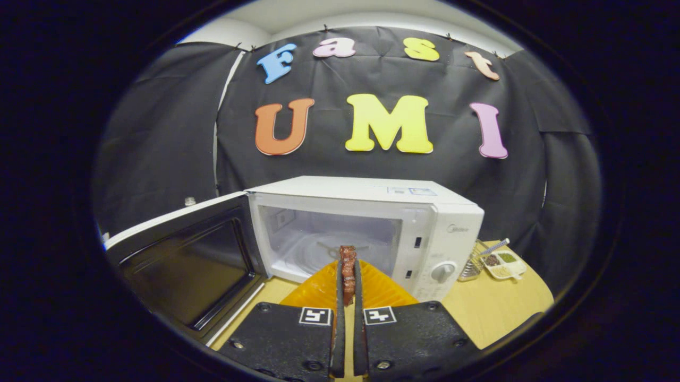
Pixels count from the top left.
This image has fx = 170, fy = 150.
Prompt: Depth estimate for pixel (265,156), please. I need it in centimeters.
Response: around 74.9 centimeters

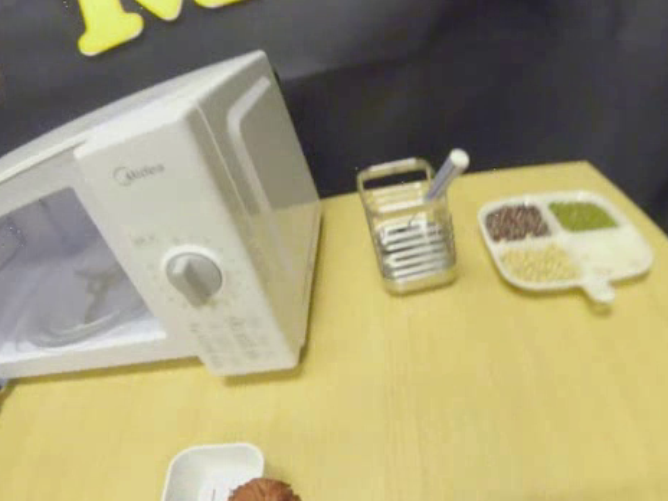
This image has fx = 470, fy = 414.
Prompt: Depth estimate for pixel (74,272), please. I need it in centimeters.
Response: around 56.5 centimeters

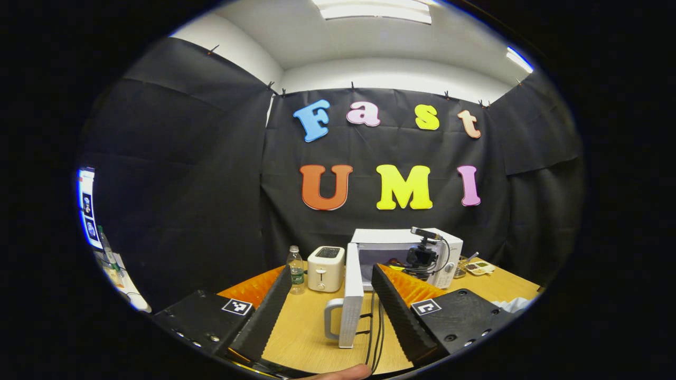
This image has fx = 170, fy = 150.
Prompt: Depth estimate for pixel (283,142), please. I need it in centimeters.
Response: around 98.8 centimeters

